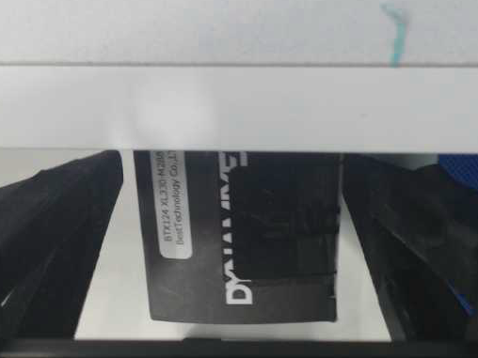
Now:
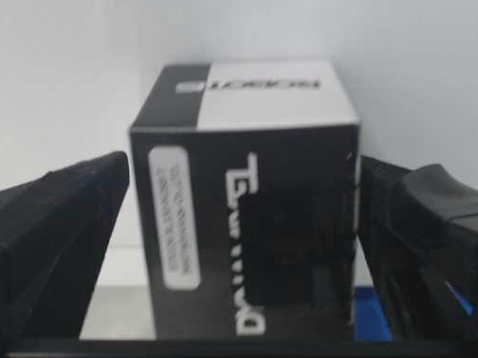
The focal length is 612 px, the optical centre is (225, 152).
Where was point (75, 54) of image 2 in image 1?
out of view
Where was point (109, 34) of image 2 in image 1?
out of view
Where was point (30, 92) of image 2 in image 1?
out of view
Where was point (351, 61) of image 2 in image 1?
out of view
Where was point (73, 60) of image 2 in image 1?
out of view
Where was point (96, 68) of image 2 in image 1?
out of view
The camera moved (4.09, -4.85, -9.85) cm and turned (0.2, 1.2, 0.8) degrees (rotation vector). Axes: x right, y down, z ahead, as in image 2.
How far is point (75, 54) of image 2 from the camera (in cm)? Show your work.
In image 1: out of view, so can't triangulate
Depth by eye: about 17.1 cm
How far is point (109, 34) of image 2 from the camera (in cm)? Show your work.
In image 1: out of view, so can't triangulate
Depth by eye: about 16.8 cm
